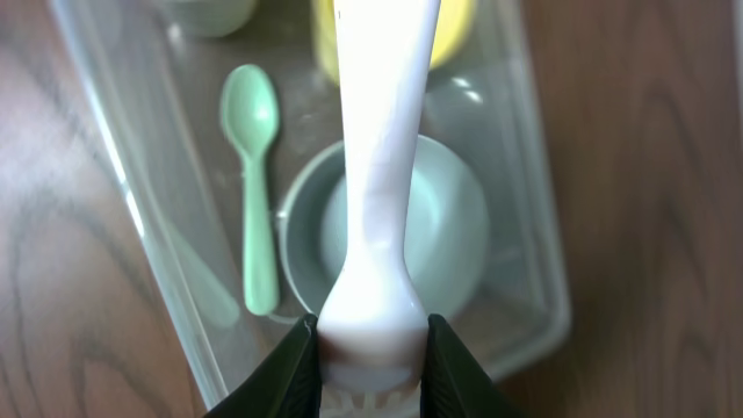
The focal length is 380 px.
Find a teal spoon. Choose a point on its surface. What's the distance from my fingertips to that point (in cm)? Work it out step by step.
Where the fingertips would meet: pixel (367, 346), depth ~ 9.5 cm
Teal spoon: pixel (249, 110), depth ~ 24.5 cm
Ahead = object depth - fingertip depth = 24.5 - 9.5 = 15.0 cm
Right of the fingertips ~ -7.7 cm
Down from the fingertips ~ -9.8 cm
Straight-line distance = sqrt(ahead**2 + right**2 + down**2) = sqrt(15.0**2 + (-7.7)**2 + (-9.8)**2) = 19.5 cm
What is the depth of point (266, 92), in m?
0.25
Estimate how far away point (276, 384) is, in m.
0.07
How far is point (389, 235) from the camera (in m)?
0.08
